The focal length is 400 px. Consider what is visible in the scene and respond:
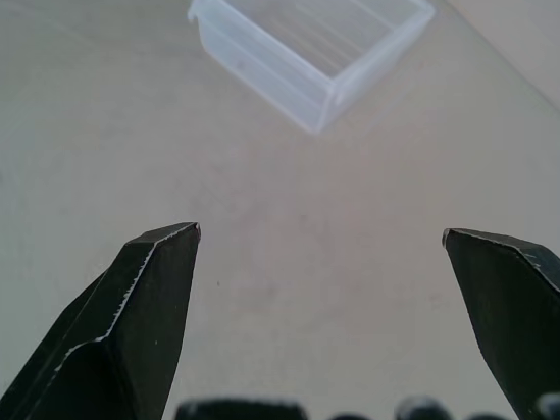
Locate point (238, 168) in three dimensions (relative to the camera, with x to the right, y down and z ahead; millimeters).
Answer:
(-24, -24, 235)

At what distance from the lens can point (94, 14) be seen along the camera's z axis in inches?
10.56

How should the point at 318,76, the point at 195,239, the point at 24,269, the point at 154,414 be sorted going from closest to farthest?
the point at 154,414, the point at 195,239, the point at 24,269, the point at 318,76

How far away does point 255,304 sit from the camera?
0.20m

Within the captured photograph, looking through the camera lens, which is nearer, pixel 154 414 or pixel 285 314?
pixel 154 414

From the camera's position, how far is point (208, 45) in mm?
272

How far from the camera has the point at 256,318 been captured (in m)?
0.19

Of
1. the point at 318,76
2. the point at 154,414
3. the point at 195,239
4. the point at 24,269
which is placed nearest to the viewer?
the point at 154,414

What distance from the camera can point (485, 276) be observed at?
3.37 inches

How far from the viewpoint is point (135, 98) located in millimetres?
242

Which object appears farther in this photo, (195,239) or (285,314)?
(285,314)

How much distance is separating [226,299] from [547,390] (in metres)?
0.14

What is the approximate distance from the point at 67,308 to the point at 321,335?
0.15 meters

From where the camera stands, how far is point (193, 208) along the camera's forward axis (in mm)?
215

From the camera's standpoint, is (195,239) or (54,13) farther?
(54,13)

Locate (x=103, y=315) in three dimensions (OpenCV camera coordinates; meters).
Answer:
(-0.027, 0.016, 0.063)

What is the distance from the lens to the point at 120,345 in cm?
6.3

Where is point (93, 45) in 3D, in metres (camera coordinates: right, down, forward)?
(-0.119, -0.105, 0.255)

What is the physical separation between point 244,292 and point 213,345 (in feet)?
0.10

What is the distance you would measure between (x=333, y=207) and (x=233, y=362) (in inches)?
4.07

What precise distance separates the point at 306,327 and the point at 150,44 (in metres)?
0.21

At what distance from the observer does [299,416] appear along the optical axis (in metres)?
0.05

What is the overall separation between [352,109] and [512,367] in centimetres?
22.5
